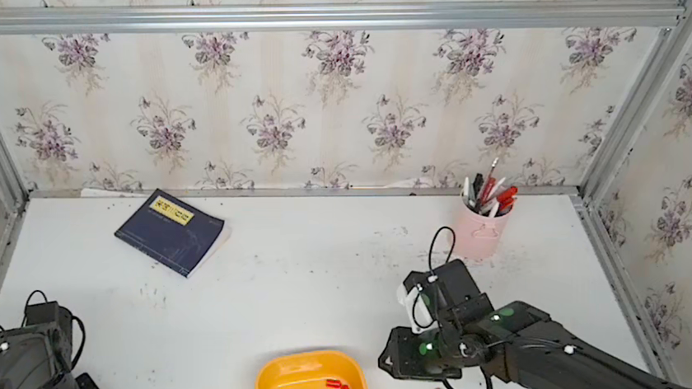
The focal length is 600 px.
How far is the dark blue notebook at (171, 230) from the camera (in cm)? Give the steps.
True size: about 12.8 cm
Endpoints: (155, 259), (187, 202)
Size in the image = sqrt((187 - 155)^2 + (259 - 202)^2) = 65 px
Distance from the camera = focal length * true size / size in the image = 600 * 12.8 / 65 = 118.2 cm
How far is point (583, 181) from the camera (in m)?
1.25
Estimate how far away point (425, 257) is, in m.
1.13
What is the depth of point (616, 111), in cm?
113.0
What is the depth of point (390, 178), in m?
1.25
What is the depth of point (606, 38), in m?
1.03
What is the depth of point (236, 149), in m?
1.19
